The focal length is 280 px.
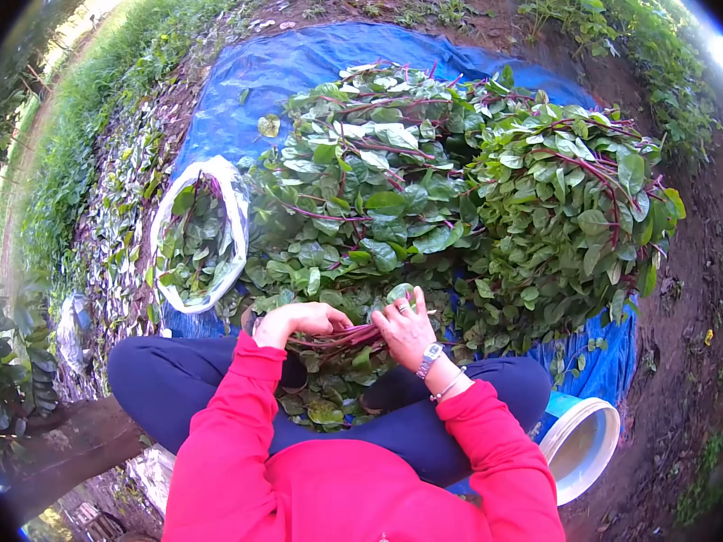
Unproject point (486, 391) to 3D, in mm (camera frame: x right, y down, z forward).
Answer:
(174, 168, 333)

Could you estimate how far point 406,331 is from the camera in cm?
41.2

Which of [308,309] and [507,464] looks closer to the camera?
[507,464]

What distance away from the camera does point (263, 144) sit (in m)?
0.71

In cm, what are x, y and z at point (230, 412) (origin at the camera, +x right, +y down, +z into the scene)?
(-17.0, 17.9, 29.4)

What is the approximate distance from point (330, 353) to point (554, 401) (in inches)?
23.19

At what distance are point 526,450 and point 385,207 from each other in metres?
0.54

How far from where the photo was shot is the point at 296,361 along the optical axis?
24.25 inches

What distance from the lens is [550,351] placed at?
72.3 centimetres

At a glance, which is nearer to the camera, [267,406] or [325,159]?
[267,406]

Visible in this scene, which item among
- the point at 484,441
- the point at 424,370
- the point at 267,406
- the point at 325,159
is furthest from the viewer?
the point at 325,159

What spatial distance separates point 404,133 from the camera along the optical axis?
0.62m

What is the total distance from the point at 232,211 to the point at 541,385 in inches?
26.86

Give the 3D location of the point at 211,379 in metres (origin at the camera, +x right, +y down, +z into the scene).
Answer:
(-0.253, 0.179, 0.391)

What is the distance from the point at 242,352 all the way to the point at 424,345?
10.47 inches

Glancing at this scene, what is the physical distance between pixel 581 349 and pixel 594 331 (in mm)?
95

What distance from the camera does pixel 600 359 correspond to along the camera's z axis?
0.71 meters

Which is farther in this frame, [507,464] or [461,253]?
[461,253]

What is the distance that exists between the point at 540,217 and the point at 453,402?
386mm

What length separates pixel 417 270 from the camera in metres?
0.71

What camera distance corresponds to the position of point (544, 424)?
0.48 meters

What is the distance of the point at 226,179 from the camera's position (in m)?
0.59

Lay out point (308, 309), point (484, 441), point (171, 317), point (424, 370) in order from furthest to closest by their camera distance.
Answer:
point (171, 317) → point (308, 309) → point (424, 370) → point (484, 441)
